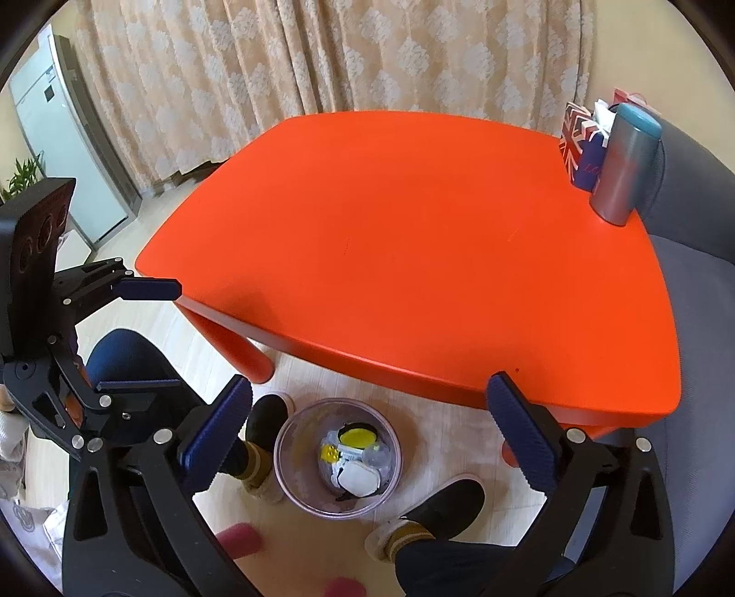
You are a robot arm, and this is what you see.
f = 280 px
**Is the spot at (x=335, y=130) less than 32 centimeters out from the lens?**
no

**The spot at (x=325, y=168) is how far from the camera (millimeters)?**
From where the picture was taken, the spot at (x=325, y=168) is about 387 millimeters away.

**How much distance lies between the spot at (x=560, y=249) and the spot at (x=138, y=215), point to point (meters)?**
A string stretched from the spot at (x=560, y=249) to the spot at (x=138, y=215) would measure 2.397 meters.

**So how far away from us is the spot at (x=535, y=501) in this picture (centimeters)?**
Relative to the camera, the spot at (x=535, y=501) sits at a depth of 43.2 centimeters.

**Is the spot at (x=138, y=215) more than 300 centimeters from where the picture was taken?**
no

